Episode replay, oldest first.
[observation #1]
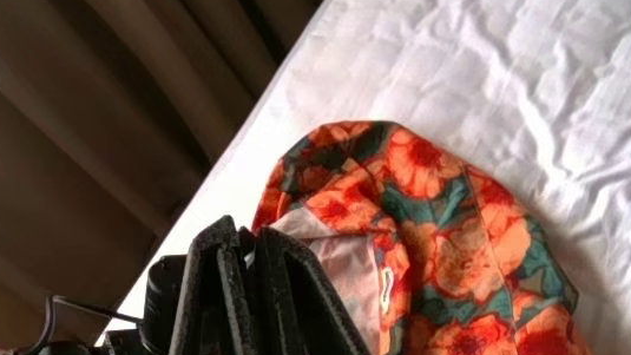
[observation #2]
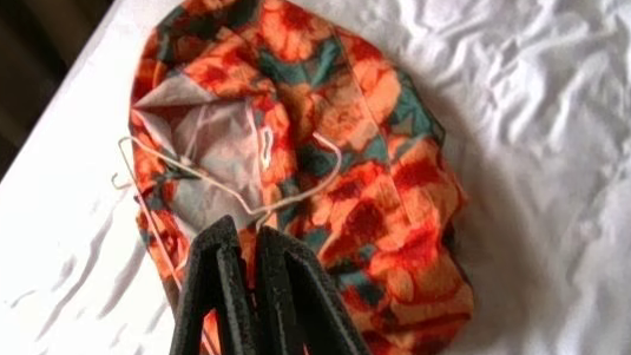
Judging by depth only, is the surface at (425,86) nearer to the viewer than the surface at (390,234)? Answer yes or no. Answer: No.
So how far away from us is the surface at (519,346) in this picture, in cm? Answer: 68.2 cm.
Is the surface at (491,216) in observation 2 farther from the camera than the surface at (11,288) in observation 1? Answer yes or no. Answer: No.
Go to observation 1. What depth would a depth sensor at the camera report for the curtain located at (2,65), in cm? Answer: 164.1 cm.
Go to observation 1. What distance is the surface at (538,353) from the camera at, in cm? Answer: 66.6 cm.
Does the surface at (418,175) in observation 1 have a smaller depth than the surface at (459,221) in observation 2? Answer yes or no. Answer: No.
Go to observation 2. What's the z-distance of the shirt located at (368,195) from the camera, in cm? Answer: 72.1 cm.
